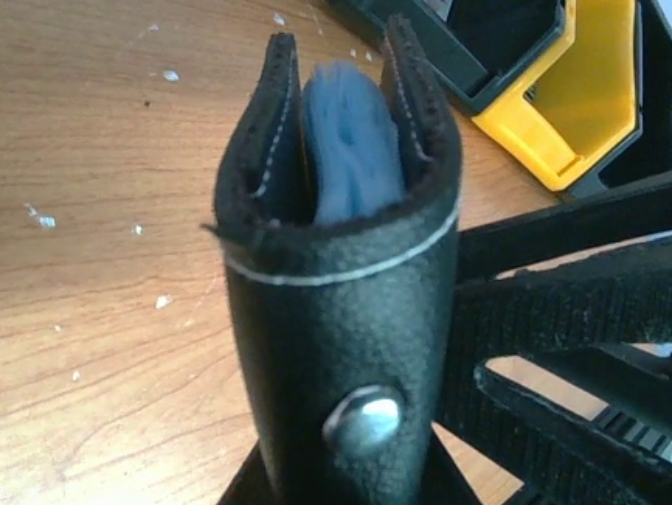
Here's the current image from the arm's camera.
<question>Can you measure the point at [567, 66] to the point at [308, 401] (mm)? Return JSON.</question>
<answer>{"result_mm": 446}</answer>
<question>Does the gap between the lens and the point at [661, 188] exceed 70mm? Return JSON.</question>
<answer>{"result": true}</answer>
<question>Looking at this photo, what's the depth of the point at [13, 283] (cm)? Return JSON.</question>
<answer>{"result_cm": 18.2}</answer>
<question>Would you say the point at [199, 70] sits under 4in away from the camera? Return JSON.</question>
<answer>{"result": false}</answer>
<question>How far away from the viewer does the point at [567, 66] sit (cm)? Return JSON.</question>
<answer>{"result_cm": 43.5}</answer>
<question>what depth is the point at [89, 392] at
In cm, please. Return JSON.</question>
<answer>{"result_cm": 19.8}</answer>
